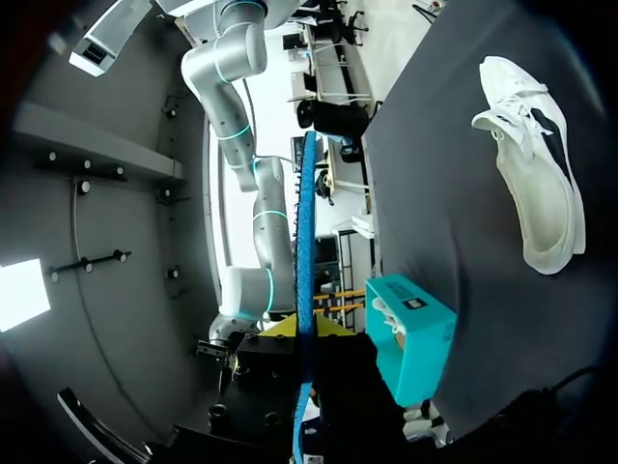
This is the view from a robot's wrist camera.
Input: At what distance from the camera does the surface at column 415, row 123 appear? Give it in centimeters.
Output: 44 centimeters
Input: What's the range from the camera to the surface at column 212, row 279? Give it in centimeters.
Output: 290 centimeters
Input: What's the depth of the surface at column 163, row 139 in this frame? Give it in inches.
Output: 96 inches
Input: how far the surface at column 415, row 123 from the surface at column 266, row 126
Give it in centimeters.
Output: 321 centimeters
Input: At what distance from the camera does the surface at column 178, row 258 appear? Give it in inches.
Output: 112 inches
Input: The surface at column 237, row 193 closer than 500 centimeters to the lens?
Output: yep
